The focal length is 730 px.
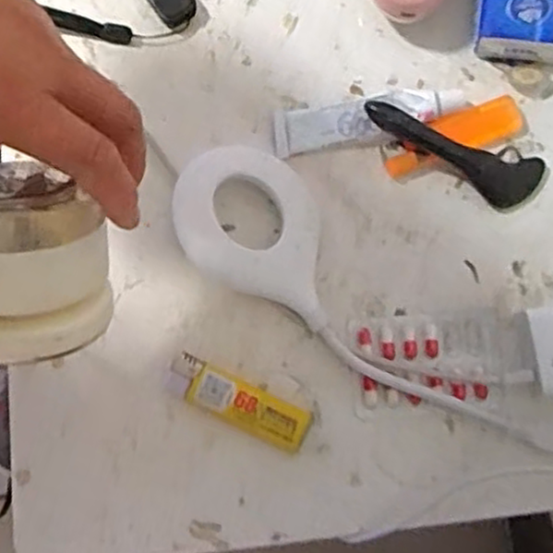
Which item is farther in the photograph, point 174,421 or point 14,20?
point 174,421

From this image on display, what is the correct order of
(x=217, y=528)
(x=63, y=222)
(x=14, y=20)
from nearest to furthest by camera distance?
1. (x=14, y=20)
2. (x=63, y=222)
3. (x=217, y=528)

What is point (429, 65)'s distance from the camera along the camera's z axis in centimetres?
44.9

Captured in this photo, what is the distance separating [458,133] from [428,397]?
0.157m

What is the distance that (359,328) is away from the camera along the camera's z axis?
0.419 metres

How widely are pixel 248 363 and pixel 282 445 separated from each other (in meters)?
0.049

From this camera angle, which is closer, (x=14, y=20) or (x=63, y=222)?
(x=14, y=20)

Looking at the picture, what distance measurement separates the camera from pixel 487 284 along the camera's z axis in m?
0.423

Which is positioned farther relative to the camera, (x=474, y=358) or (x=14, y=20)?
(x=474, y=358)

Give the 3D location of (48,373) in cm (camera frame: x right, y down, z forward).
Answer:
(-12.8, 5.4, 41.7)

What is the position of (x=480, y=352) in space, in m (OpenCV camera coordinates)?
(0.115, 0.043, 0.414)

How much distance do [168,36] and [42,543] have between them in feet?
0.995

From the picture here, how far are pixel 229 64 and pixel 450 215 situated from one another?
0.539 ft

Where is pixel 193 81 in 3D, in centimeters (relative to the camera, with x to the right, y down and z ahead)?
(-5.1, -12.0, 44.8)

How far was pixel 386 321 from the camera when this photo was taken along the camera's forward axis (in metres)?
0.419

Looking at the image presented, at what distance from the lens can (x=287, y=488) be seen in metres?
0.404

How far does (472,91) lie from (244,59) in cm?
14.2

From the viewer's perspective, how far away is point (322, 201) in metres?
0.435

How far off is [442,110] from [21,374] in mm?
286

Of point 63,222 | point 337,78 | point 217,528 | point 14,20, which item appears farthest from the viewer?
point 337,78

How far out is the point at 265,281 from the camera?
40.8 centimetres

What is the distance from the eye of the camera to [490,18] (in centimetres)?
43.1

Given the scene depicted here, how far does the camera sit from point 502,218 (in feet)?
1.417
